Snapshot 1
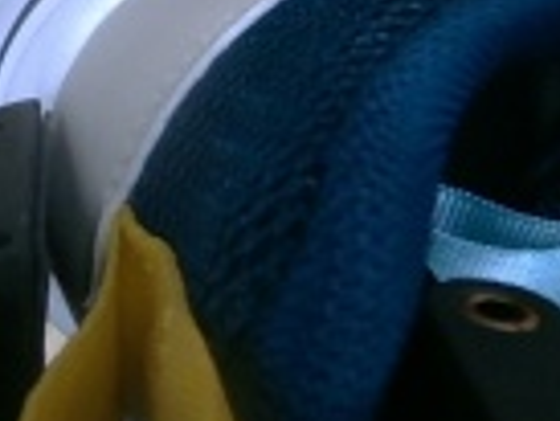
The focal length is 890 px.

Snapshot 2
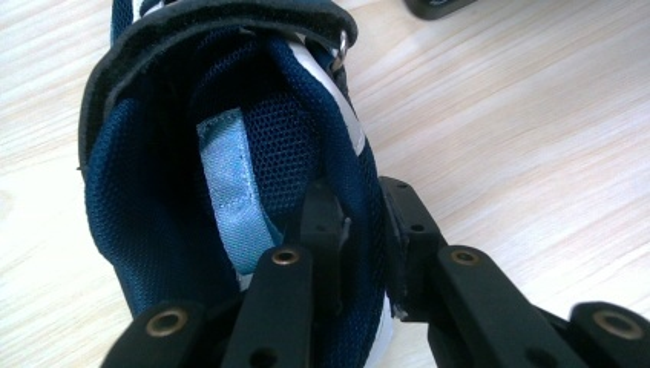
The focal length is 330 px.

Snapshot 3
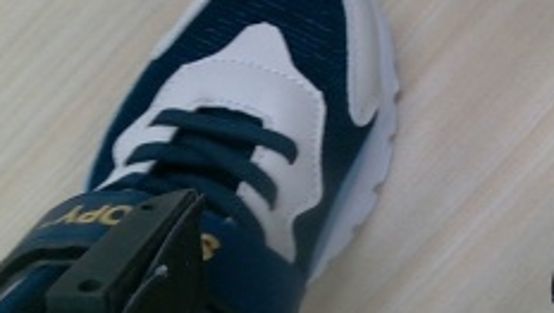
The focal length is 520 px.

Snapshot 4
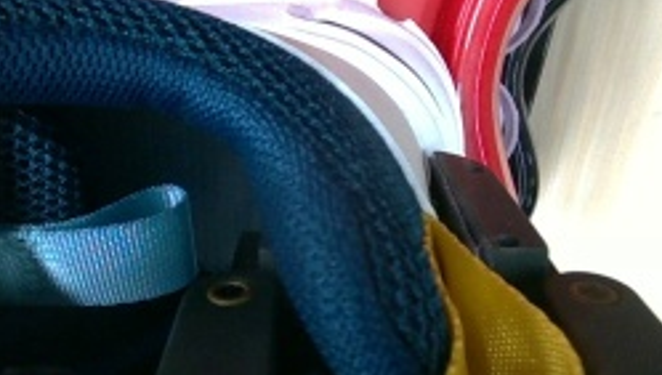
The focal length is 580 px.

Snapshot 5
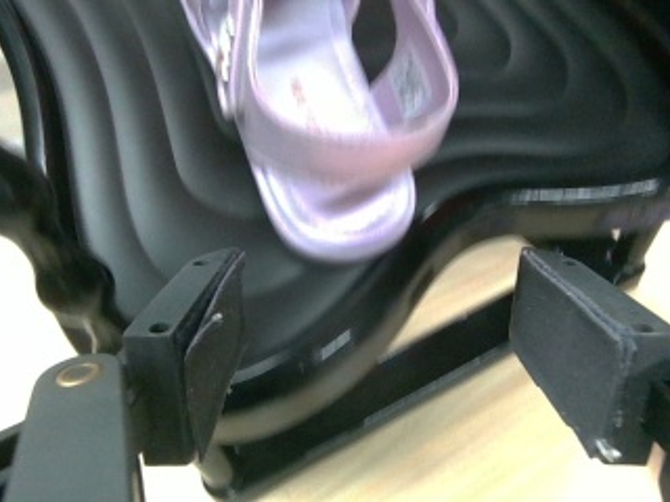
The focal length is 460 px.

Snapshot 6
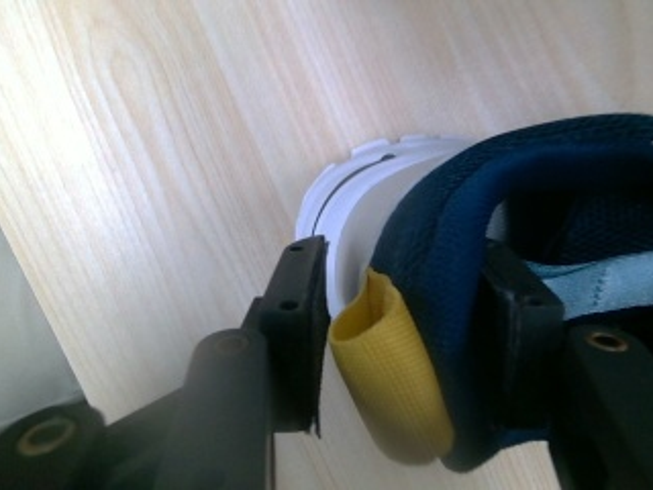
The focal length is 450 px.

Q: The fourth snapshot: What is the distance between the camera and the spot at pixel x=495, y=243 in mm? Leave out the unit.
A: 83
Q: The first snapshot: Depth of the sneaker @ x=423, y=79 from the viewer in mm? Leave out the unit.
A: 79
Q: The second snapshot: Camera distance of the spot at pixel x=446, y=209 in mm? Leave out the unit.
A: 169
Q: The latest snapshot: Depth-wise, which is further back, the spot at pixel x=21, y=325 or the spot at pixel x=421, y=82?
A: spot at pixel x=21, y=325
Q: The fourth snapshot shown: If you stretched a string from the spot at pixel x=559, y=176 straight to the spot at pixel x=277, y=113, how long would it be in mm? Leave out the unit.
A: 409
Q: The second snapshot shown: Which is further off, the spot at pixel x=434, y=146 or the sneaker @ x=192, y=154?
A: spot at pixel x=434, y=146
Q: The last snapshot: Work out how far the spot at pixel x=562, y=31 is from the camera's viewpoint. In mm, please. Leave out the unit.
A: 153
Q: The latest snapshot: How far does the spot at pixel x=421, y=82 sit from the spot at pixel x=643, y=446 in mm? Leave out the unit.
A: 140
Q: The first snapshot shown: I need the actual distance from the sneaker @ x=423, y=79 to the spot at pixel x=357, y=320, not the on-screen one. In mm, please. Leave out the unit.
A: 21
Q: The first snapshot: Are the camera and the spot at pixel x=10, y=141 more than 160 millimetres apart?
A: no
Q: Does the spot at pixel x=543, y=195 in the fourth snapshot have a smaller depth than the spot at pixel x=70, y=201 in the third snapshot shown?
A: no
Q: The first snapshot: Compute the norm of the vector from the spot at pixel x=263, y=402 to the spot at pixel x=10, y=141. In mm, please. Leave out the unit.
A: 47
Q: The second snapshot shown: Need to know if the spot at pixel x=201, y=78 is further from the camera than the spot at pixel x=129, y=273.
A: yes
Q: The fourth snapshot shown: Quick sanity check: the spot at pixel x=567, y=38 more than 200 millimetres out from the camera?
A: yes
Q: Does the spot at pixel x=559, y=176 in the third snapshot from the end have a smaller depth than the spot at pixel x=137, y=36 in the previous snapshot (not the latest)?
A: no
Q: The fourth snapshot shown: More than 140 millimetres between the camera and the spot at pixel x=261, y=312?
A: no
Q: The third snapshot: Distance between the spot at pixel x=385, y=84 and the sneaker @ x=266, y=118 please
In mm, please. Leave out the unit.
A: 54
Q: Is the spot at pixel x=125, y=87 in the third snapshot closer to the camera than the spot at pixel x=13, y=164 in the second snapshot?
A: no
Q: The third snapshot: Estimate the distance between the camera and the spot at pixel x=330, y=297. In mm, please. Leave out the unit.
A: 197
